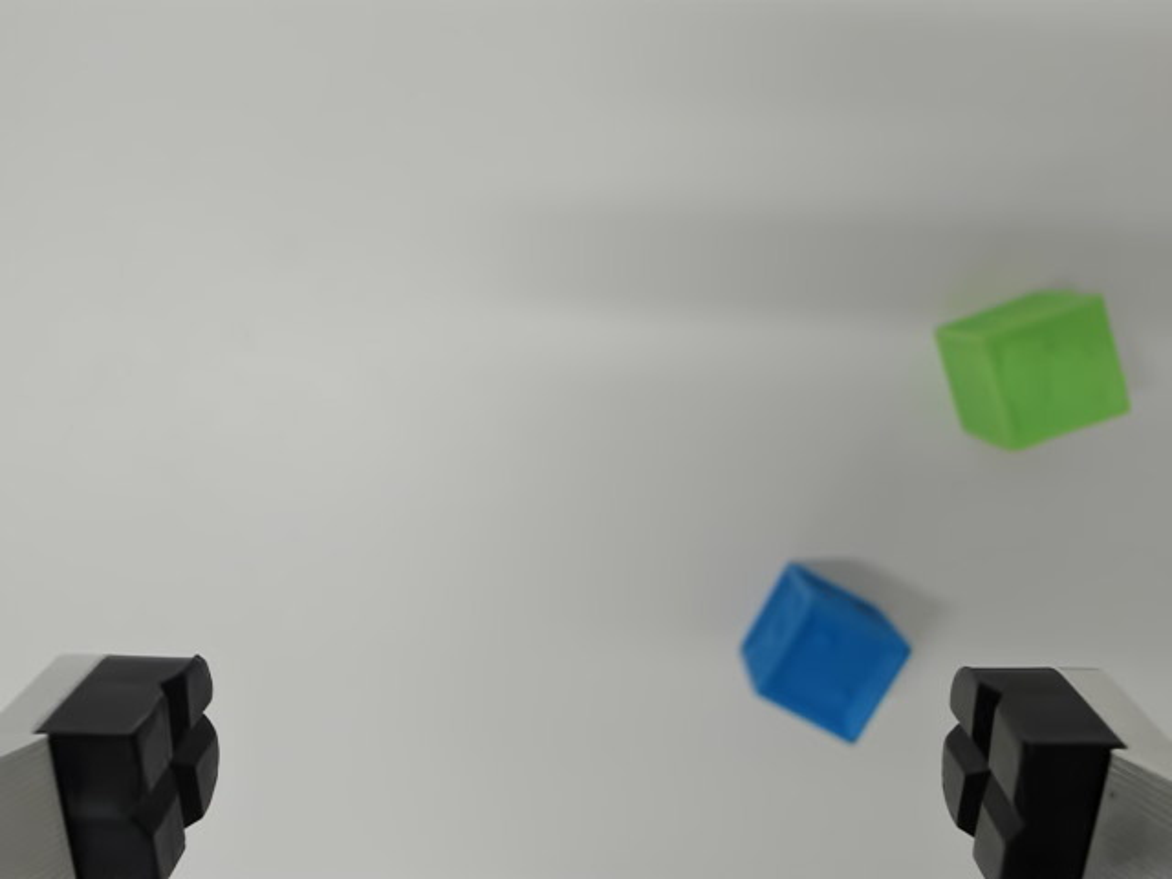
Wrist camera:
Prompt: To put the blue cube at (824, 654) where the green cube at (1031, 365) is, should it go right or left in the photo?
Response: Right.

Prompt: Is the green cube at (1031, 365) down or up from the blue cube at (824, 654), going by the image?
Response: Up.

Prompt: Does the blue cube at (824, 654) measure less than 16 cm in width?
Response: Yes.

